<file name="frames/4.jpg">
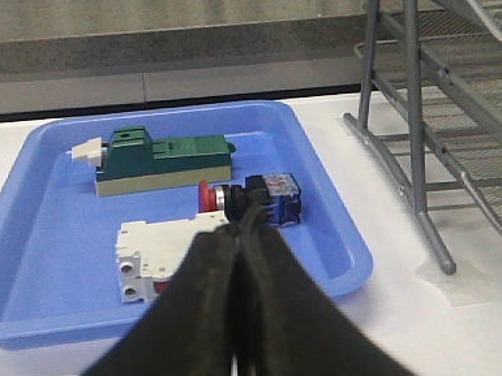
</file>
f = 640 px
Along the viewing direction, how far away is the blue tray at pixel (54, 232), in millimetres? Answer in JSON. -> {"value_mm": 509}
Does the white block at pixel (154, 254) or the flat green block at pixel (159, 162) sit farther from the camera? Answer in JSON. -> {"value": "flat green block"}
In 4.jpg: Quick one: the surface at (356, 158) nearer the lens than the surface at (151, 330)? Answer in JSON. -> {"value": false}
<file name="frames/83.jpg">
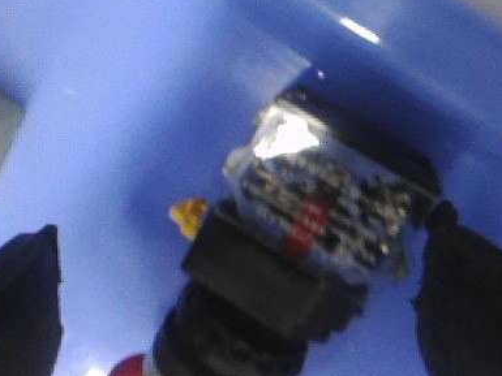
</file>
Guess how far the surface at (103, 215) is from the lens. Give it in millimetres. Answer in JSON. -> {"value_mm": 160}
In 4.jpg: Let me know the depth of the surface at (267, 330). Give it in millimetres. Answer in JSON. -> {"value_mm": 87}
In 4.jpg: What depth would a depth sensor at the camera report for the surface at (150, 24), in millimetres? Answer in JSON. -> {"value_mm": 720}
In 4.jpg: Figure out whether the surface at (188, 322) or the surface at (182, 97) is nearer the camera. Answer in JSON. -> {"value": "surface at (188, 322)"}
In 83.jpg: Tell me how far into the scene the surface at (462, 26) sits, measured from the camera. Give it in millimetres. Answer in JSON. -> {"value_mm": 104}
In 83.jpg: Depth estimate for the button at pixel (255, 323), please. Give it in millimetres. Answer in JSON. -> {"value_mm": 128}
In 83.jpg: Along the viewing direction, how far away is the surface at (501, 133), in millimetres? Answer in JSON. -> {"value_mm": 111}
